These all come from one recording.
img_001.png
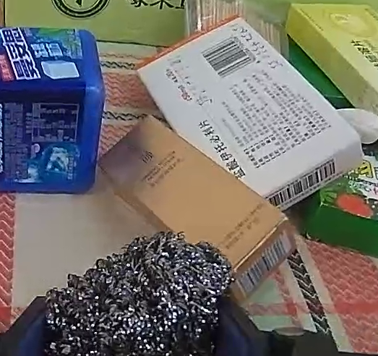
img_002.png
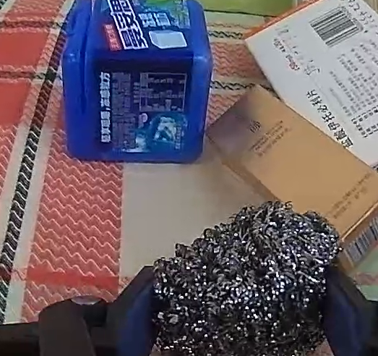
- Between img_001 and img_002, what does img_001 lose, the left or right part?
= left
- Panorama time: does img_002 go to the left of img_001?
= yes
